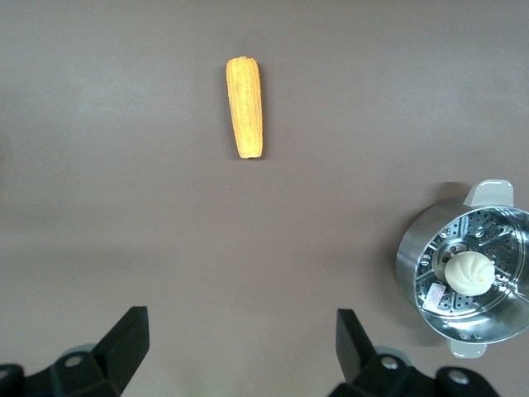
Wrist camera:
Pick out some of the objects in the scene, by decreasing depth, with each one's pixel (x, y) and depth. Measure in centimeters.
metal steamer pot: [486, 223]; 57.8 cm
yellow corn cob: [242, 73]; 48.1 cm

